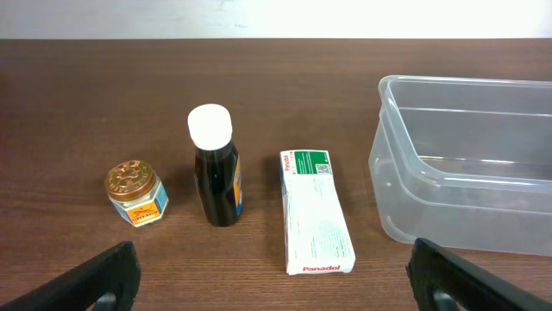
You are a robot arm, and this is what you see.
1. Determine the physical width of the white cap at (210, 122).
Around 3 cm.
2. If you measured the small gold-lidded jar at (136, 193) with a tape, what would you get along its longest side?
Around 6 cm.
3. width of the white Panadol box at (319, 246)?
Around 5 cm.
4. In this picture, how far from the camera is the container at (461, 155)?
Around 32 cm.
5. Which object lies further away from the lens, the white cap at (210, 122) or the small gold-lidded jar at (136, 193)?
The small gold-lidded jar.
